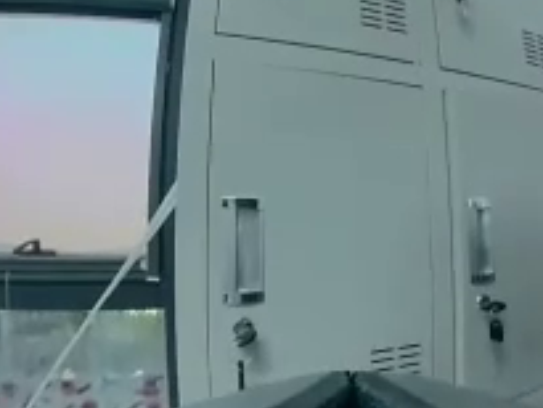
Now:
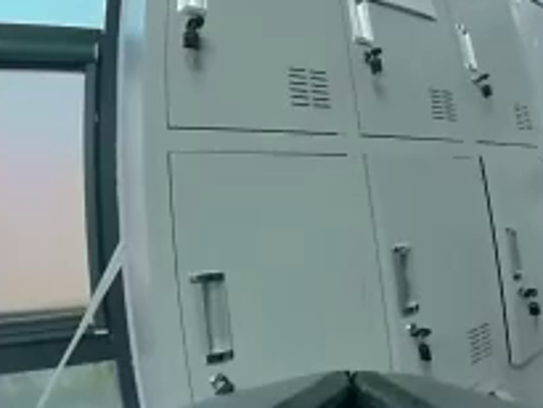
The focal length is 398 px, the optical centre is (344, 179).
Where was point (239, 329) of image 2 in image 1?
[271, 270]
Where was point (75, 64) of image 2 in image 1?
[151, 13]
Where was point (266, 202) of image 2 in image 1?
[322, 127]
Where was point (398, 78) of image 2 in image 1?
[487, 13]
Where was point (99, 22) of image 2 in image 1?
out of view
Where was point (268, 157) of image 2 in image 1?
[330, 78]
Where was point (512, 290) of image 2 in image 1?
out of view
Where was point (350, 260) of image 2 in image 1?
[418, 209]
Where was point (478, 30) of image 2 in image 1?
out of view
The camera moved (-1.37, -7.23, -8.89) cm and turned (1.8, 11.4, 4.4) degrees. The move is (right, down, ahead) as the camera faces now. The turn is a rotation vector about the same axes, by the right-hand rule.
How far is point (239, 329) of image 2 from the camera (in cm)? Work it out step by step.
Same point in image 1: (271, 270)
Lens distortion: too large to triangulate
Depth by eye ~ 48.1 cm
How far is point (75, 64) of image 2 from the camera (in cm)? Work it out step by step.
Same point in image 1: (151, 13)
Lens distortion: too large to triangulate
Depth by eye ~ 110.3 cm
